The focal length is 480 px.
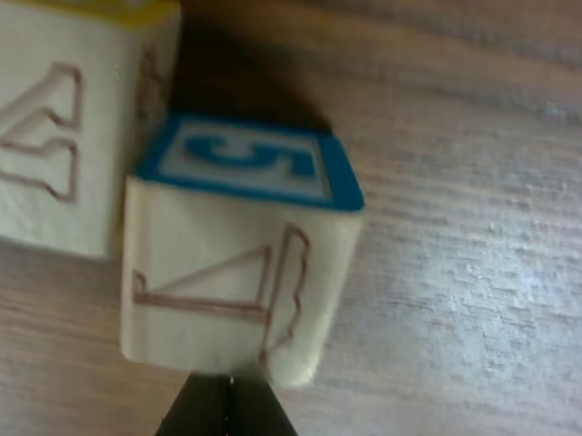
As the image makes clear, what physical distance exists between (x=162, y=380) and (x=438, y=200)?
74 mm

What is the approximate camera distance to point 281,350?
0.065 meters

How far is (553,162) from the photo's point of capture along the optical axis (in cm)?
8.9

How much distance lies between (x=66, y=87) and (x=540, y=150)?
0.253ft

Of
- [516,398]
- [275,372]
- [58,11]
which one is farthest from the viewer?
[516,398]

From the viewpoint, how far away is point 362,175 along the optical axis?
0.088m

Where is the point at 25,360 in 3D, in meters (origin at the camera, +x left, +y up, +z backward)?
(0.064, -0.035, -0.108)

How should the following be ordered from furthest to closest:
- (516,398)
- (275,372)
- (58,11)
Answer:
(516,398) > (275,372) > (58,11)

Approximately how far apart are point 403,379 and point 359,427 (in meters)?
0.019

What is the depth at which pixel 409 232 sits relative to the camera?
94 millimetres

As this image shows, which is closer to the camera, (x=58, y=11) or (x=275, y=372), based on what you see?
(x=58, y=11)

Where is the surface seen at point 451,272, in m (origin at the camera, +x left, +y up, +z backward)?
(-0.031, -0.011, -0.099)

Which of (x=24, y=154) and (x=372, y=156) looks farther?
(x=372, y=156)

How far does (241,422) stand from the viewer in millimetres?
67

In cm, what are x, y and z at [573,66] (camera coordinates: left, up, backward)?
(-4.4, 2.4, -8.1)

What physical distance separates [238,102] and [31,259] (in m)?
0.055

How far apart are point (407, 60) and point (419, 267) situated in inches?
1.60

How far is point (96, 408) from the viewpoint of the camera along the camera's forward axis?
116mm

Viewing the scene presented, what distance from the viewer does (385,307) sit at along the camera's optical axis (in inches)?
4.05

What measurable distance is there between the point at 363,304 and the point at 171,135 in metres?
0.056

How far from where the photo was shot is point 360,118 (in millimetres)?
83

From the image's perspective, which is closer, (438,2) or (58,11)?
(58,11)

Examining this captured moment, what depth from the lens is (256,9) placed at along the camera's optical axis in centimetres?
7.3
